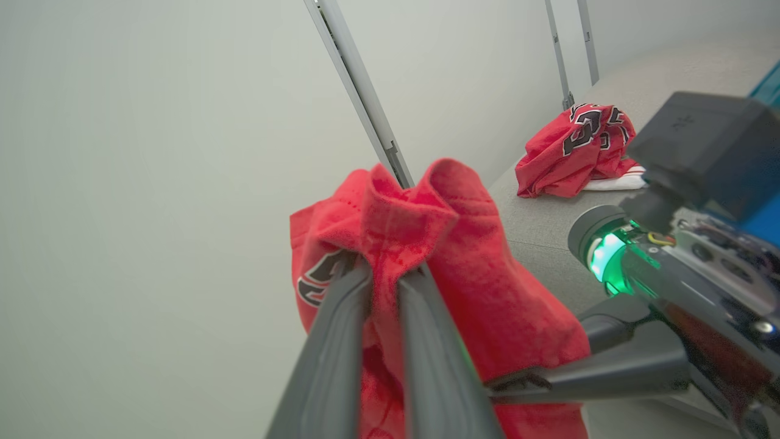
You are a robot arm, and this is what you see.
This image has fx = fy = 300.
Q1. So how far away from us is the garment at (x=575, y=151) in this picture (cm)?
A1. 45.3

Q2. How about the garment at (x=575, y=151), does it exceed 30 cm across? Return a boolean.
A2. false

